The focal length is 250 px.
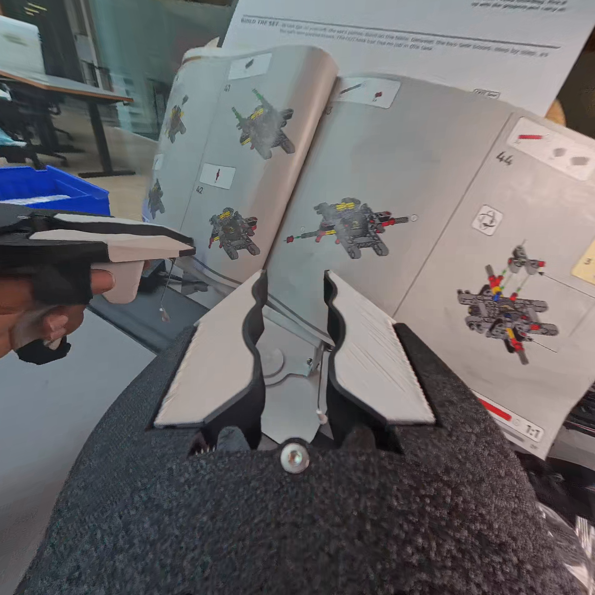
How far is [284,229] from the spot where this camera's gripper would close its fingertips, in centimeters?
8.3

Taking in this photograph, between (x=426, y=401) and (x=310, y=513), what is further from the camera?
(x=426, y=401)

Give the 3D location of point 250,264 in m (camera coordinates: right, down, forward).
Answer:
(-0.042, -0.029, 0.222)

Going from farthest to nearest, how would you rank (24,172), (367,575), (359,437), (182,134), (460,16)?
(24,172) > (182,134) > (460,16) > (359,437) > (367,575)

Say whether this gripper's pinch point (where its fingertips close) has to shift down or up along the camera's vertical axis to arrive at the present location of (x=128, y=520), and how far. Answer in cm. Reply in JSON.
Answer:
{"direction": "down", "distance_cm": 5.3}

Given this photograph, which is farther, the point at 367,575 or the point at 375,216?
the point at 375,216

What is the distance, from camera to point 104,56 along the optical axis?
14.148ft

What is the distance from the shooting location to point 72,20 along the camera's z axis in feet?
13.604

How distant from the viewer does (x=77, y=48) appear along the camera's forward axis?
4327mm

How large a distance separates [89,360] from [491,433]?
1.388 ft

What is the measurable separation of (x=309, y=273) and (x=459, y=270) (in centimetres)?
11.1

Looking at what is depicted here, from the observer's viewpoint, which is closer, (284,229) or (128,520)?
(128,520)

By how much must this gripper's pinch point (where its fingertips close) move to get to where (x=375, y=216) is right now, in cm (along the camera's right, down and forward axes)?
(6.0, -4.8, 3.9)

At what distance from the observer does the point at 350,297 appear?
110 millimetres

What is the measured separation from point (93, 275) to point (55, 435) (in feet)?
0.662

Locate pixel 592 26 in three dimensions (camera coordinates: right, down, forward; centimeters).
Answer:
(18.0, -16.6, 15.3)

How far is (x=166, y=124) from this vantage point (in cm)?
27.5

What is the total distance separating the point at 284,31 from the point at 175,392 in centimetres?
30.7

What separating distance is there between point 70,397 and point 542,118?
19.44 inches

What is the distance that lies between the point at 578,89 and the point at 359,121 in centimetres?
209.1

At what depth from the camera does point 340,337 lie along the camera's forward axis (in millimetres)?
93

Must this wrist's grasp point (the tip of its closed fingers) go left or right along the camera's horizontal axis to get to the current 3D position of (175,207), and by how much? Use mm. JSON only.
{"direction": "left", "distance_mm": 126}

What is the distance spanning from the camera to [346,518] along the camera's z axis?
4.4cm

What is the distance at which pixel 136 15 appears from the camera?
375.4 cm

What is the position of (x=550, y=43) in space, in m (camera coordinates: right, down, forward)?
(0.161, -0.162, 0.159)

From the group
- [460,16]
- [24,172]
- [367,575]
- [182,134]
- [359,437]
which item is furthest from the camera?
[24,172]

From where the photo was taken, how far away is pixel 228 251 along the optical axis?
0.739 ft
